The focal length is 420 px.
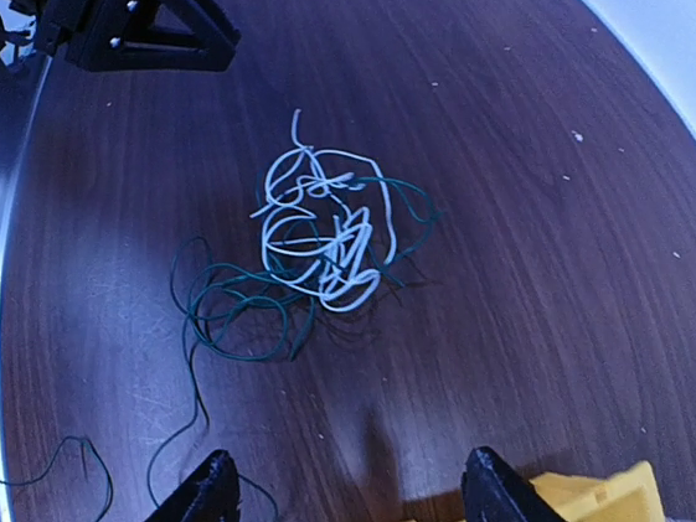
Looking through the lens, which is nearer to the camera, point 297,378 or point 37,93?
point 297,378

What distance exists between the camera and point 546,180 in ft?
1.029

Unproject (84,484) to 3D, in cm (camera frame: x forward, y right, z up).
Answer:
(21.9, -17.7, -15.3)

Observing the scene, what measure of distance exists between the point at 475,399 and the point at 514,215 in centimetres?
14.0

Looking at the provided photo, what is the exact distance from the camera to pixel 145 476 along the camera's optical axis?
8.84 inches

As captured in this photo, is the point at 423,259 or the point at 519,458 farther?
the point at 423,259

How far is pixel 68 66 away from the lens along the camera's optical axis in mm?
384

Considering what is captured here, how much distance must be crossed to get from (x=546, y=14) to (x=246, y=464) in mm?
559

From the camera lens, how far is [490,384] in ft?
0.824

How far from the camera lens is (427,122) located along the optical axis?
0.337 m

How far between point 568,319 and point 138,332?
300mm

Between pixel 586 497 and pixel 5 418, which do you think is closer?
pixel 586 497

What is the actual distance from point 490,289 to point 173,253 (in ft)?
0.741

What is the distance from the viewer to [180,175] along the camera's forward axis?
315 millimetres

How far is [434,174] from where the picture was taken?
31.4 centimetres

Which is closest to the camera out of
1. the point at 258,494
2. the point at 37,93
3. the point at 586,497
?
the point at 586,497

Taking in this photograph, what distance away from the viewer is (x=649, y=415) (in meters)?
0.236

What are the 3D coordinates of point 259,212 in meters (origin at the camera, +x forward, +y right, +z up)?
(0.298, -0.063, 0.035)

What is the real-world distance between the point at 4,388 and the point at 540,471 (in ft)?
1.280

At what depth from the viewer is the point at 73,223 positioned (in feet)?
0.977

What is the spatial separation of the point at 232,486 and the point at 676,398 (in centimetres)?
31.8

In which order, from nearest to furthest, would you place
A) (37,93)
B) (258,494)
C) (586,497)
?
(586,497) < (258,494) < (37,93)

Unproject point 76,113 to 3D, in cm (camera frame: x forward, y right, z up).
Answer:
(35.0, -27.8, 14.9)
